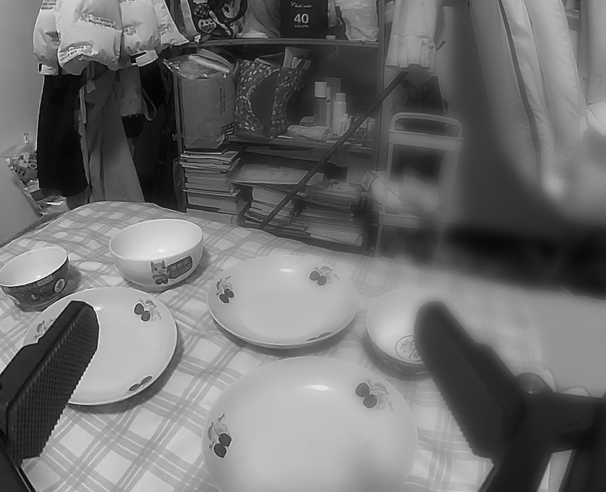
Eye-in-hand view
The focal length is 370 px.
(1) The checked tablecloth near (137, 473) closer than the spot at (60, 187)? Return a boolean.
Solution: True
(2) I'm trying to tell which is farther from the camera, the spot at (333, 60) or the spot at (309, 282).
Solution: The spot at (333, 60), I'd say.
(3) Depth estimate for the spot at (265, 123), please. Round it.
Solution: Close to 115 centimeters.
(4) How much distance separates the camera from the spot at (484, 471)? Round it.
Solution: 28 centimeters or so.
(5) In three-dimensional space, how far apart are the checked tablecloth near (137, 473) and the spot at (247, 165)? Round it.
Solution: Just about 114 centimeters.
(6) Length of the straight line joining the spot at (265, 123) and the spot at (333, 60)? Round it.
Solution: Just about 36 centimeters.
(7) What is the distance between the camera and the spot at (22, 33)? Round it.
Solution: It's about 95 centimeters away.
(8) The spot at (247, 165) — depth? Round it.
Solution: The spot at (247, 165) sits about 129 centimeters away.
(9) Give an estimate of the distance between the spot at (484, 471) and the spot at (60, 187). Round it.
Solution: Close to 140 centimeters.
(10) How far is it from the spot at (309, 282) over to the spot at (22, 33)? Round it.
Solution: 142 centimeters
